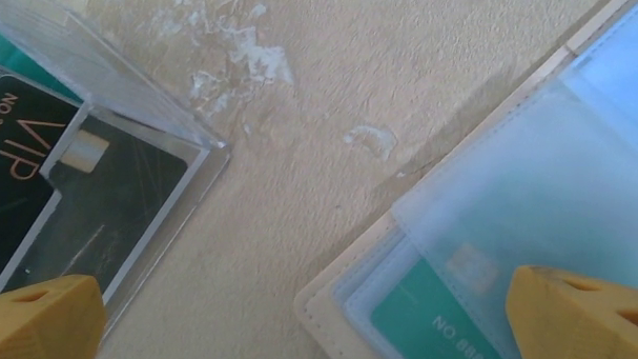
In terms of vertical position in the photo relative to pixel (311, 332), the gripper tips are further up.
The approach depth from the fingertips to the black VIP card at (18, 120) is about 3cm.
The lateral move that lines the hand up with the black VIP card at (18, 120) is 7cm to the left.
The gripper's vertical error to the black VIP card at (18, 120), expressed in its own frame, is 3cm up.
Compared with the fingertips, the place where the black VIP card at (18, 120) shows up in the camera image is higher.
